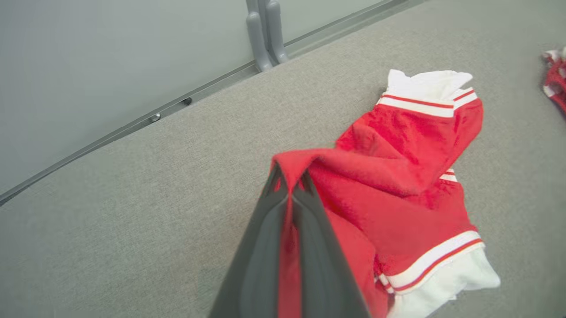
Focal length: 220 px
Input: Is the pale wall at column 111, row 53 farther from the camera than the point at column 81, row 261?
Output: Yep
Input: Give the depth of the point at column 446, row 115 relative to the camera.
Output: 222 mm.
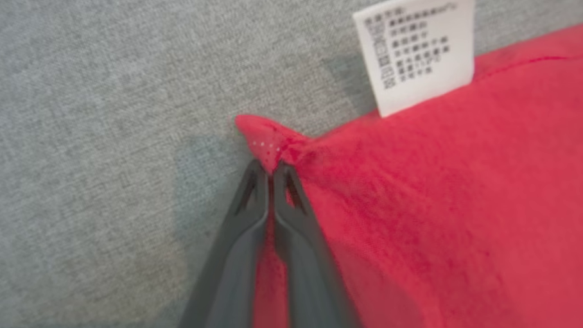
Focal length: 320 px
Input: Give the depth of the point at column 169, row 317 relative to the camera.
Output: 87 mm.
